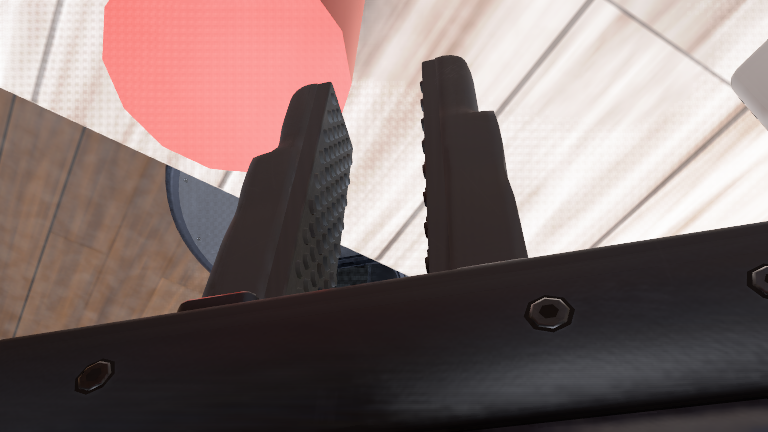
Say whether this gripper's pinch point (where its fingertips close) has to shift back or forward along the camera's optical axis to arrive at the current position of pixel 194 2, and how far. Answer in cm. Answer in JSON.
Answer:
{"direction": "forward", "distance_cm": 10.3}

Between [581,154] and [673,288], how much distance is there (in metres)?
0.408

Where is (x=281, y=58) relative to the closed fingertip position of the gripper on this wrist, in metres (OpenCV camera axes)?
(-0.045, -0.041, 0.117)

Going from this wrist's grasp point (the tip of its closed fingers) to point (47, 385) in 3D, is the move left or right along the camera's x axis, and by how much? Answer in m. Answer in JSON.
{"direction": "left", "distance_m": 0.039}

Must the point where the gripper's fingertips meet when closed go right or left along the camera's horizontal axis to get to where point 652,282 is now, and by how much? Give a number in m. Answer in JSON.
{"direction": "right", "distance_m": 0.026}

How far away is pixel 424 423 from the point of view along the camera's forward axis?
0.056m

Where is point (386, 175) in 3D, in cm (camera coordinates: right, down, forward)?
(0.2, -3.0, 46.6)

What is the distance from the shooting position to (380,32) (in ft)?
1.301

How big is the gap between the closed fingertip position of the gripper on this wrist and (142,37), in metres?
0.161

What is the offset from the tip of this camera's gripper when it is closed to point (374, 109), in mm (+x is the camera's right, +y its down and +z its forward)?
(-7, -47, 278)

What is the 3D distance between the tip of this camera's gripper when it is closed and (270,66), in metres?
0.135

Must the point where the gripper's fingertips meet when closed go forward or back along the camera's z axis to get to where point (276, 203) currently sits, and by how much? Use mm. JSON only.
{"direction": "back", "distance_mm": 42}

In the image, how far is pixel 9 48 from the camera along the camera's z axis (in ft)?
1.351

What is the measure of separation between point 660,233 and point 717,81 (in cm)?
13.1

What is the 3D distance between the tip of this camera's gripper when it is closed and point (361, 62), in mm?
267

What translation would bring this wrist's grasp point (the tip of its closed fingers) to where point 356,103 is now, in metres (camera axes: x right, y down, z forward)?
(-0.019, -0.051, 0.275)

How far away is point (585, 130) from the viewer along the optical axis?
0.436 meters

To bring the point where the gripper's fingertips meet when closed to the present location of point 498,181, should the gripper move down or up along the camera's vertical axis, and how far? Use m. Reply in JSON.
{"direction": "down", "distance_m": 0.021}

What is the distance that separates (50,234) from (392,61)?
1.346m

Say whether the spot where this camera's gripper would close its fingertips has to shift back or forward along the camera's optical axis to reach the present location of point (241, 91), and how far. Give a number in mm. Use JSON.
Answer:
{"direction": "forward", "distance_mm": 127}
